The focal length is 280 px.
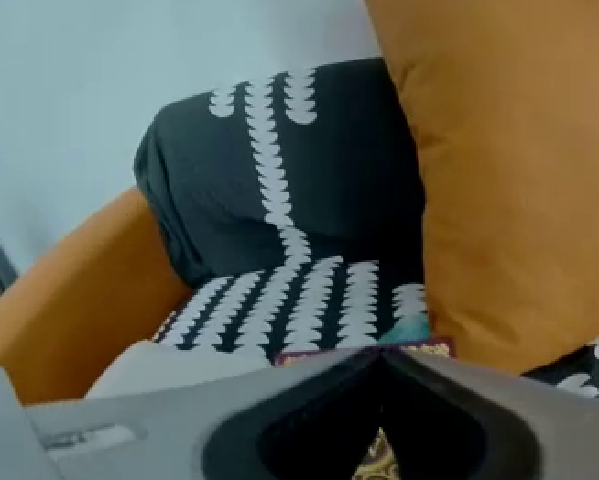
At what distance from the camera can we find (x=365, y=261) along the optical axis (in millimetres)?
425

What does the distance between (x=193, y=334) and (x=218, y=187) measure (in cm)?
22.1

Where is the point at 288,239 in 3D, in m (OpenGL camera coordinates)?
(-0.019, 0.001, -0.472)

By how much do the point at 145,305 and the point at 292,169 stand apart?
1.039ft

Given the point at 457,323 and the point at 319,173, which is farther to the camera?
the point at 319,173

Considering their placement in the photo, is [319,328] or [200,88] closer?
[319,328]

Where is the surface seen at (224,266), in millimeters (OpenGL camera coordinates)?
(-135, -48, -513)

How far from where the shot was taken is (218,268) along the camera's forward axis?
1.696 feet

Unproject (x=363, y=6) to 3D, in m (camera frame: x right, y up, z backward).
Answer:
(0.075, 0.346, -0.320)

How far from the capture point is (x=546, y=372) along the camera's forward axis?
175 millimetres

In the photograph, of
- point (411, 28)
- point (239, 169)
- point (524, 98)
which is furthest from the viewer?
point (239, 169)

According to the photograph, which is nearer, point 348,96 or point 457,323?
point 457,323

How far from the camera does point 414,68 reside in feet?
0.612

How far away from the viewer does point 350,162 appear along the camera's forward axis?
1.228 feet

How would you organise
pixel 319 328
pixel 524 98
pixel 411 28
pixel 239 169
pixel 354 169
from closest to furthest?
1. pixel 524 98
2. pixel 411 28
3. pixel 319 328
4. pixel 354 169
5. pixel 239 169

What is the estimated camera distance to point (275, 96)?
0.382m

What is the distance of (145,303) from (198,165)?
0.234 meters

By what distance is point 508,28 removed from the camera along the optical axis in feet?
0.439

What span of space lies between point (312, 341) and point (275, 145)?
0.273m

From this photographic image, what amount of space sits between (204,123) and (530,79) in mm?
441

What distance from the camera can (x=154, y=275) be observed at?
0.466 m

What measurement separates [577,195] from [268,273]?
0.437 m

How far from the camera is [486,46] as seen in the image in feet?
0.472
